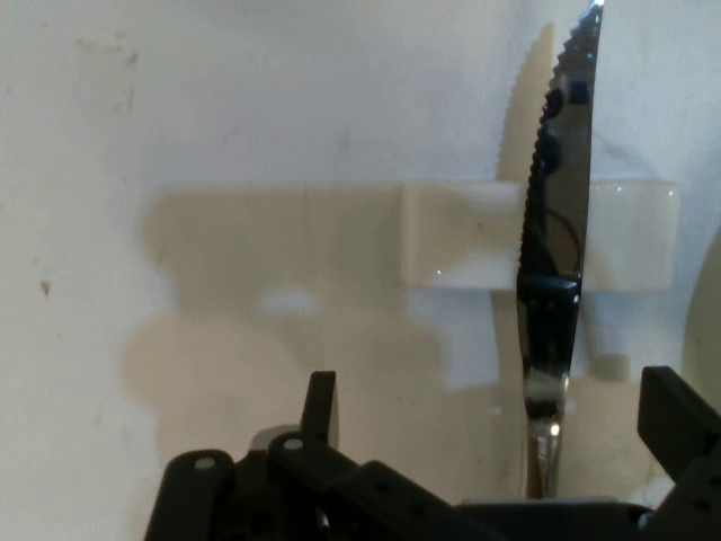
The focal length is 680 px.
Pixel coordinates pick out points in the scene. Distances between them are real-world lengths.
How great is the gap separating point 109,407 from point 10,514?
53mm

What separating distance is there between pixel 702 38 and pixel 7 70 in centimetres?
21.3

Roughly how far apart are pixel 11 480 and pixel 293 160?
0.145 m

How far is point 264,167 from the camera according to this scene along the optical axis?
216 millimetres

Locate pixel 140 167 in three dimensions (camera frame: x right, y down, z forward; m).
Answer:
(-0.070, -0.033, 0.218)

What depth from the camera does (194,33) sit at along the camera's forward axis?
21.2 cm

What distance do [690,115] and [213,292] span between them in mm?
157

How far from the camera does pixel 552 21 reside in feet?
0.676

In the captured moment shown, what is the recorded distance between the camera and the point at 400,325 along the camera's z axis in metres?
0.219

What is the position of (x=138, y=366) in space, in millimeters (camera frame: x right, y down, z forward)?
(-74, 32, 226)

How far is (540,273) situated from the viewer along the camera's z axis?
199 millimetres

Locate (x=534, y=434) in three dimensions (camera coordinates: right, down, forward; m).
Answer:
(0.054, 0.051, 0.212)

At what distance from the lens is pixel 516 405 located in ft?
0.722

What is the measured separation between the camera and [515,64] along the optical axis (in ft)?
0.682

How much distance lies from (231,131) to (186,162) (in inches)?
0.70

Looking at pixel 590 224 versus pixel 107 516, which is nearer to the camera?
pixel 590 224

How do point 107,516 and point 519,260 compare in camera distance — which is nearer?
point 519,260

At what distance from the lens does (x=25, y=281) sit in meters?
0.225

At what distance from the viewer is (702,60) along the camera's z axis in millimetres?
204

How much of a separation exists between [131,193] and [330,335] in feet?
0.258
